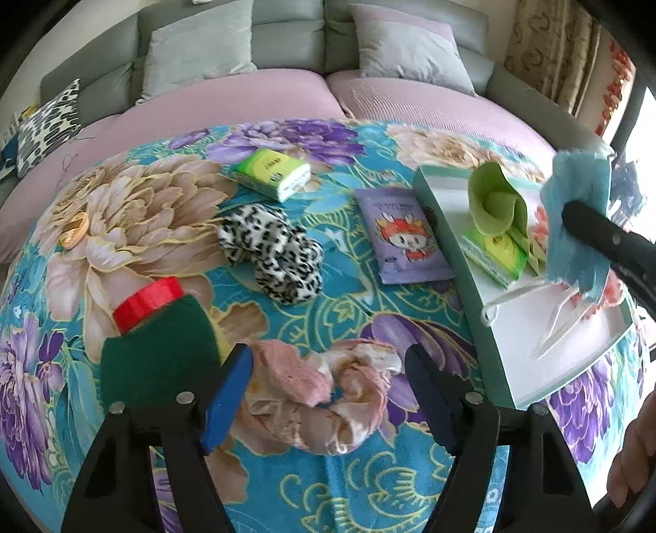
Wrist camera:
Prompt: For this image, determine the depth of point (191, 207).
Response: 0.213 m

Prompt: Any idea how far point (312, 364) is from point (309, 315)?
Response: 0.052 m

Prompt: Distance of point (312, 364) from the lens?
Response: 0.119 m

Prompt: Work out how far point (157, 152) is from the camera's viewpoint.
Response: 0.275 m

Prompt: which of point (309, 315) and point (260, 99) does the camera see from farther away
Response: point (260, 99)

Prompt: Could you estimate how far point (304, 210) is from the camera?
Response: 0.217 m

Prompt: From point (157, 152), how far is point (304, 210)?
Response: 0.272 m

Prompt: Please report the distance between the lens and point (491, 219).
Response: 0.182 m

